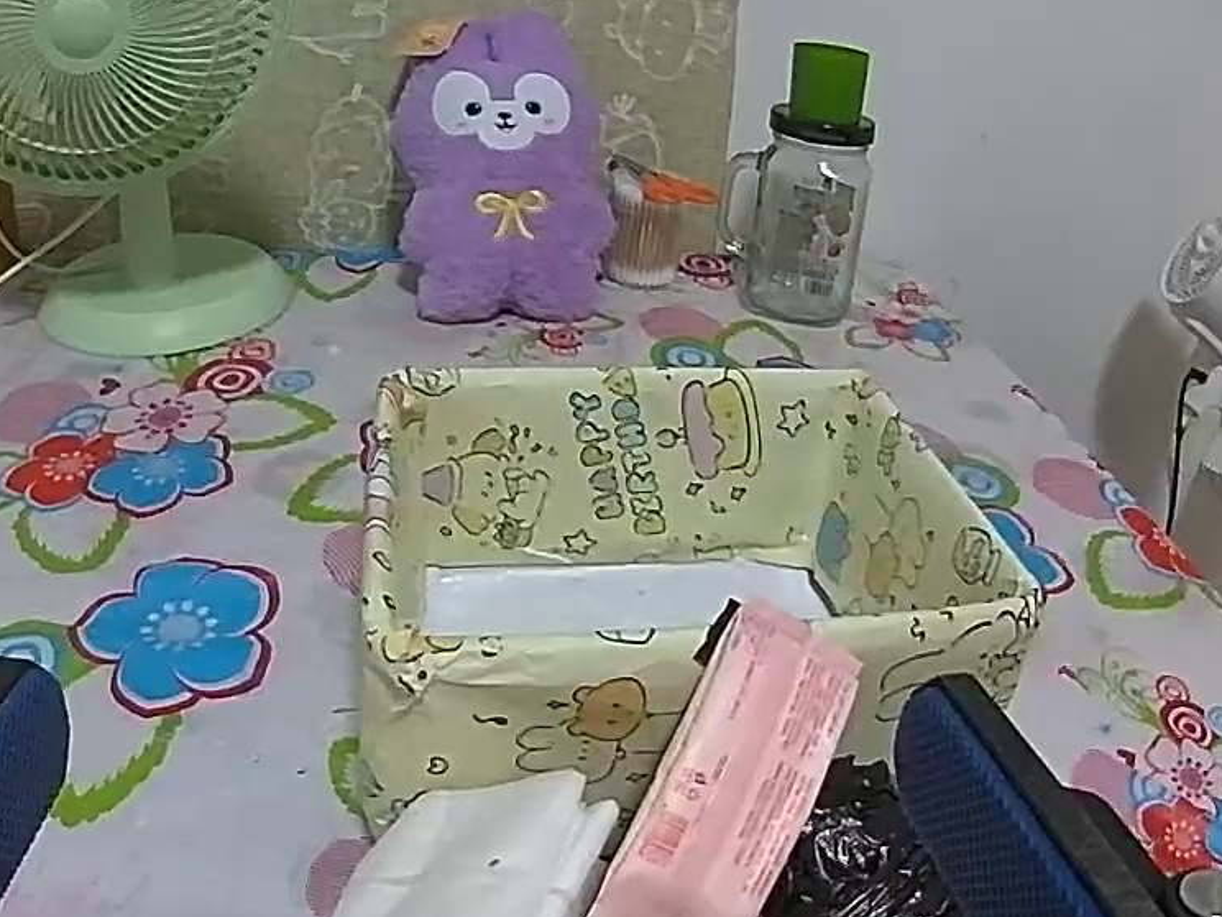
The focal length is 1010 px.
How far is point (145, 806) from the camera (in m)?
0.30
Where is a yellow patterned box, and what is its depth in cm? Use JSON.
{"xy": [684, 529], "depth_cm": 40.2}
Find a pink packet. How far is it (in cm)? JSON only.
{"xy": [731, 783], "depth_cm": 22.3}
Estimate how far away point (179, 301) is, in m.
0.62
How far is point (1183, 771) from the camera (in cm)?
30.4
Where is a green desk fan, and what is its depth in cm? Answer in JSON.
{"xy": [97, 55], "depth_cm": 47.2}
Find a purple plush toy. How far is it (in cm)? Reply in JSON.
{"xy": [501, 170], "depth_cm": 63.2}
